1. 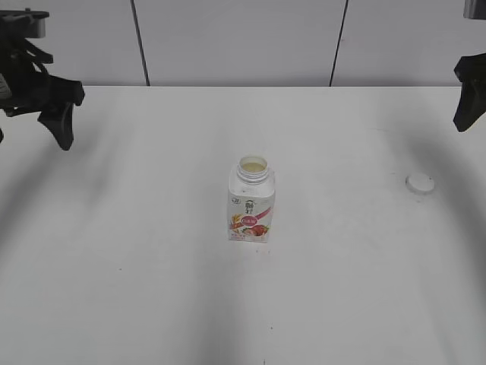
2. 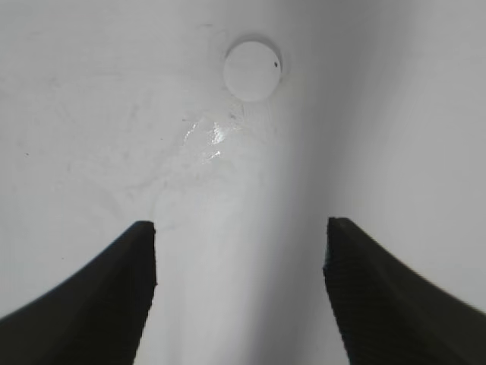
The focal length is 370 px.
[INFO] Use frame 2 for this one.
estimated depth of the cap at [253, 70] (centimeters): 25.3
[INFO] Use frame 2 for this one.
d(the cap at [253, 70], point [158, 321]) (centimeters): 22.6
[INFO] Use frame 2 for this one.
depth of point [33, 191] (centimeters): 29.2
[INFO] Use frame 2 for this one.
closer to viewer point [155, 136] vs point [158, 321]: point [155, 136]
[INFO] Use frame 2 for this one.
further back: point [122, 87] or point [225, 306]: point [225, 306]
